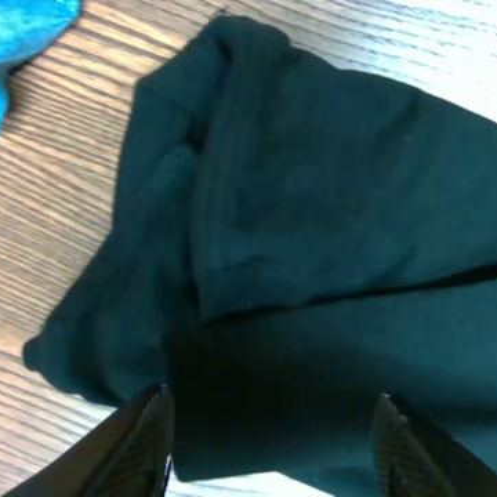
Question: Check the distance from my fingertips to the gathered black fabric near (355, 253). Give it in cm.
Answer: roughly 10.6 centimeters

